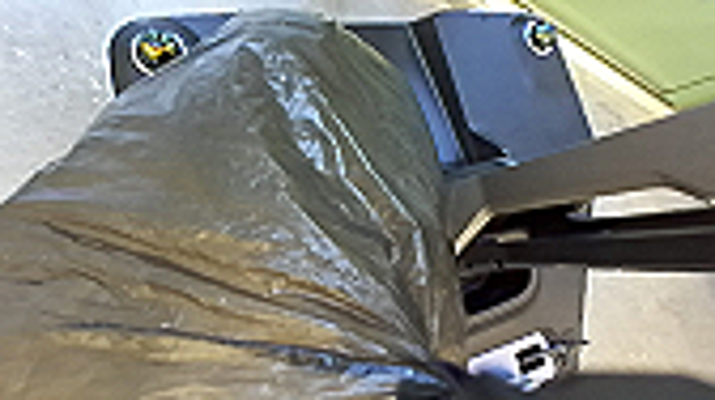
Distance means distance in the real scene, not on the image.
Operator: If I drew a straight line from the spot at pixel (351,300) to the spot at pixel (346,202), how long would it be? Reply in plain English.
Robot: That's roughly 4.3 centimeters.
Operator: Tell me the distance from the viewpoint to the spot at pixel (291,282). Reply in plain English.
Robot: About 12.3 centimeters.
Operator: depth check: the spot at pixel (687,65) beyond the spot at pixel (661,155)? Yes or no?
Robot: yes
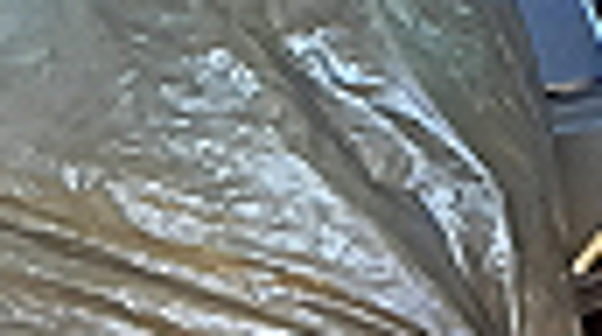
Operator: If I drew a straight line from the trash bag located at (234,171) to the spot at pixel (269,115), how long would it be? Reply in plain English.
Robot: That's roughly 1.5 centimeters.
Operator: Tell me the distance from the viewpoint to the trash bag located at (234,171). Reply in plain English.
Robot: About 13.5 centimeters.
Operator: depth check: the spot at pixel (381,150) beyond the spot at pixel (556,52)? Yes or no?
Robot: no
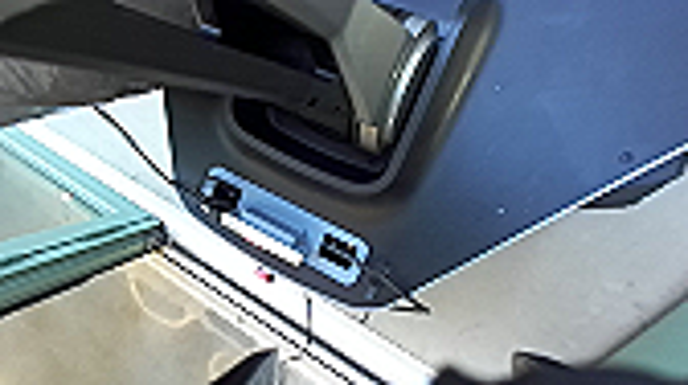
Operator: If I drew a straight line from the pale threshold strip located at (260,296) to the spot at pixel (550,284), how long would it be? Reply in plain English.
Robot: That's roughly 59.9 centimeters.
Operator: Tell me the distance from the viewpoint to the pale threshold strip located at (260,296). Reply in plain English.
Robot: About 85.9 centimeters.
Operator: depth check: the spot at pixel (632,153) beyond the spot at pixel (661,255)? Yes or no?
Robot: no
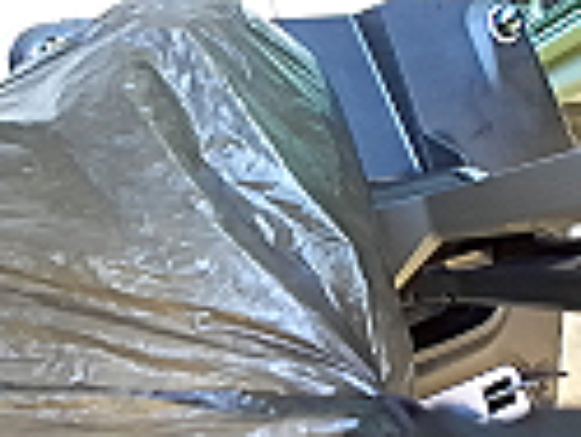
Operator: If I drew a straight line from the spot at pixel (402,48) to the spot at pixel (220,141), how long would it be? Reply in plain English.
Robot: That's roughly 44.3 centimeters.
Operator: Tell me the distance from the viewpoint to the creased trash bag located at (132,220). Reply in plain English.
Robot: About 13.6 centimeters.
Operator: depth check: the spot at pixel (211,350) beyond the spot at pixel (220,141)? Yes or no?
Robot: no
